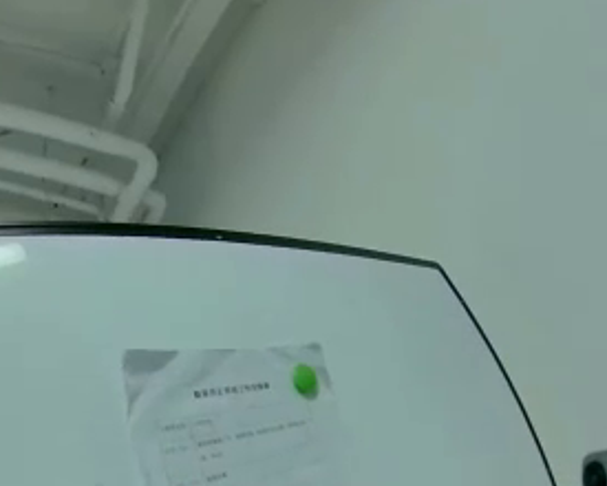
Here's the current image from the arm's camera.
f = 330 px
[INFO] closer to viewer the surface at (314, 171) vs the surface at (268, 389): The surface at (268, 389).
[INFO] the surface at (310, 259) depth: 48.4 cm.
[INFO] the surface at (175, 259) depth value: 33.6 cm.
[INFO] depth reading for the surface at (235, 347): 29.2 cm.
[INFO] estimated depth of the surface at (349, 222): 117.6 cm.
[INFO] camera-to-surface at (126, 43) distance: 130.7 cm.
